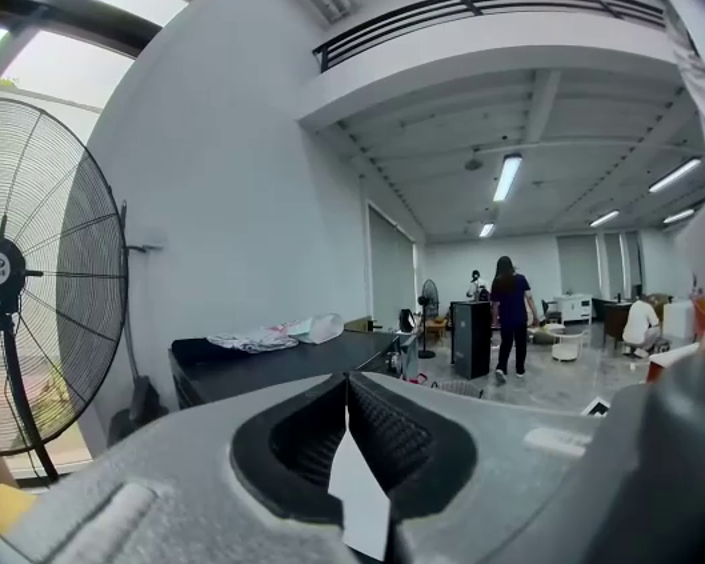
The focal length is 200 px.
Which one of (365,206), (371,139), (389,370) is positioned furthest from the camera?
(365,206)

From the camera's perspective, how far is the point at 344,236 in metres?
1.907

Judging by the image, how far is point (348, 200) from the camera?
2.016 meters

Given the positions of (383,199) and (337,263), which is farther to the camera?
(383,199)

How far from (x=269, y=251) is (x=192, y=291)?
498 millimetres

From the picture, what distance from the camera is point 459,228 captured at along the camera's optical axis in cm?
462.1

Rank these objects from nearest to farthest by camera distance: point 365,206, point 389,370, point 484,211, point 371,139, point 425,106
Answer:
point 389,370 < point 425,106 < point 371,139 < point 365,206 < point 484,211

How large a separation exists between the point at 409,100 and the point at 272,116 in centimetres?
119.0

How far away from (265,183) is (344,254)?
97.5 cm

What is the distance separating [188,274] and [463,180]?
346.2 cm

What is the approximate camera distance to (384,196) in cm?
294.7

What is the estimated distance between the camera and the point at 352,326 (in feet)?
6.166

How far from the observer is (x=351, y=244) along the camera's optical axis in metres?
2.018

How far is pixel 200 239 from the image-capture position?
30.49 inches

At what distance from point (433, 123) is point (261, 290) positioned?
2.179 m

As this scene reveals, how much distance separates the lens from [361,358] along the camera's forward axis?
1.614ft

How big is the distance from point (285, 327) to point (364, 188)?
213.3cm

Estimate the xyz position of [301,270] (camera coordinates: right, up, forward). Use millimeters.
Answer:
(-352, 83, 1371)

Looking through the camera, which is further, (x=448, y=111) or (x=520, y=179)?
(x=520, y=179)

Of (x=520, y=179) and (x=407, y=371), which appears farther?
(x=520, y=179)

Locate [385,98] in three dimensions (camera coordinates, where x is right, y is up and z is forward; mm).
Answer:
(250, 1334, 1134)

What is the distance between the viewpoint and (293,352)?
53.6 cm

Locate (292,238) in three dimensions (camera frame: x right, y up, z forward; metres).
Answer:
(-0.405, 0.297, 1.306)
